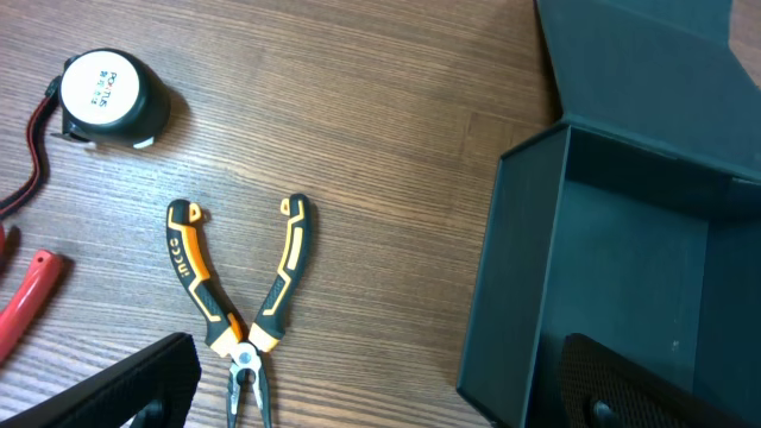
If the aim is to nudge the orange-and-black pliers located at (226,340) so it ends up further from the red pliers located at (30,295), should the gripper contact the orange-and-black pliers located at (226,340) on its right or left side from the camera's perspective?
left
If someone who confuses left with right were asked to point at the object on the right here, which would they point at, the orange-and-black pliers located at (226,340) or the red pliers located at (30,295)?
the red pliers
